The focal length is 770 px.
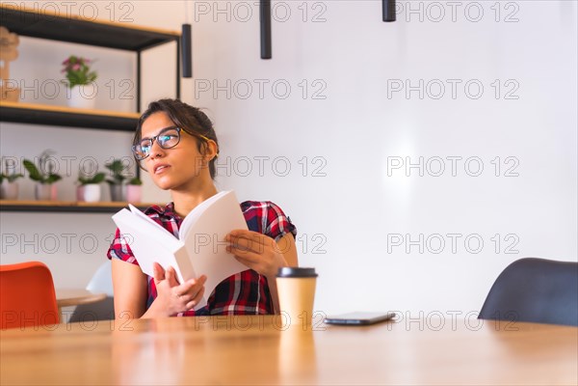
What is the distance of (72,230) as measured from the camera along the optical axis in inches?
167

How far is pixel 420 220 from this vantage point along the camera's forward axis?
339cm

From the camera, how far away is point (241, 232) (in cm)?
168

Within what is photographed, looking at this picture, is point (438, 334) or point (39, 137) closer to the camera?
point (438, 334)

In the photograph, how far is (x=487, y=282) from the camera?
3189 mm

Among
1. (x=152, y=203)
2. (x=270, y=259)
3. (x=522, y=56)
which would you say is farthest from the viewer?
(x=152, y=203)

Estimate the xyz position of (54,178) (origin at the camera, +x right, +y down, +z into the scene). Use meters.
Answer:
(-1.23, -0.08, 4.02)

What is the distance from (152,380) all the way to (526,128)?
2.51 meters

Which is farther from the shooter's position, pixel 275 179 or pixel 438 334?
pixel 275 179

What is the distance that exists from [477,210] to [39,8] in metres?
2.61

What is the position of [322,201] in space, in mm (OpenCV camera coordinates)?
(166, 41, 3832)

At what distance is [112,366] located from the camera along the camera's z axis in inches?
37.1

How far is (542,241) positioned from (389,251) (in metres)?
0.75

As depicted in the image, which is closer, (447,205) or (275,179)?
(447,205)

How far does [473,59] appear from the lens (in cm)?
324

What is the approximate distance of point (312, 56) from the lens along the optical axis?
3.91m

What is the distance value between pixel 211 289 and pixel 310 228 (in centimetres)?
224

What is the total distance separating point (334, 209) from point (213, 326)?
2401 millimetres

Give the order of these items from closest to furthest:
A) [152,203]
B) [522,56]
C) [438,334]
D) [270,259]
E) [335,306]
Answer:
[438,334]
[270,259]
[522,56]
[335,306]
[152,203]

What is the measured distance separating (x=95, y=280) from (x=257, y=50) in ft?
4.96

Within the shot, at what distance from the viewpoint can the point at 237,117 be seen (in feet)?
14.2

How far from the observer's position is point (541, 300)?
172 centimetres

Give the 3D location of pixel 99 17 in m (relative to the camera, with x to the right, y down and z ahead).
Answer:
(-1.08, -0.99, 4.37)
